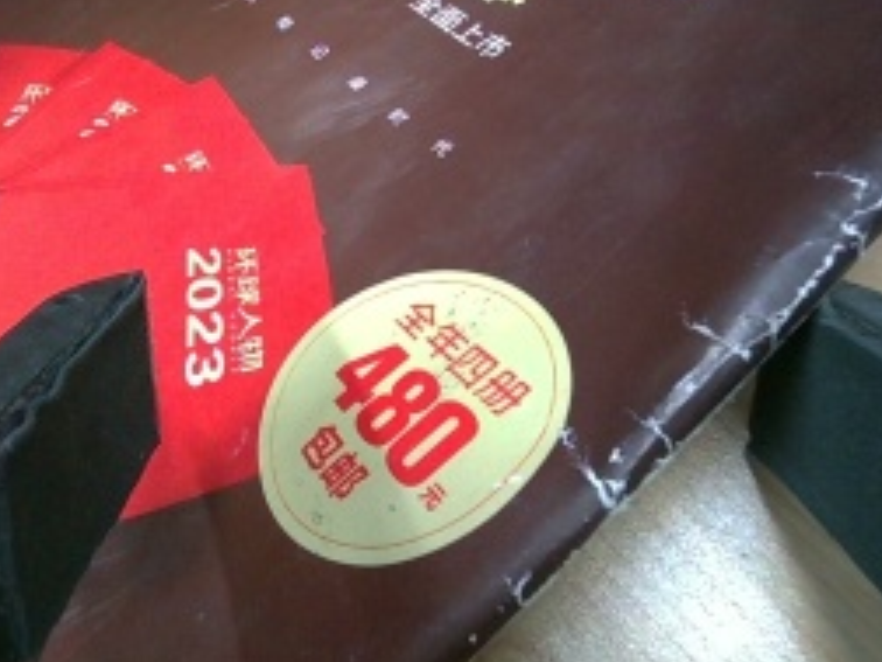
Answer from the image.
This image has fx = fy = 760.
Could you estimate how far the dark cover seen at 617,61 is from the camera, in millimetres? 131 millimetres
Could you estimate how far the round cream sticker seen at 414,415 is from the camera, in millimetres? 106 millimetres
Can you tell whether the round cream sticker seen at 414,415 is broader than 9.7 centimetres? no
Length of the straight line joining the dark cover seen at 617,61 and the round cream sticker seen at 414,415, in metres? 0.071 metres
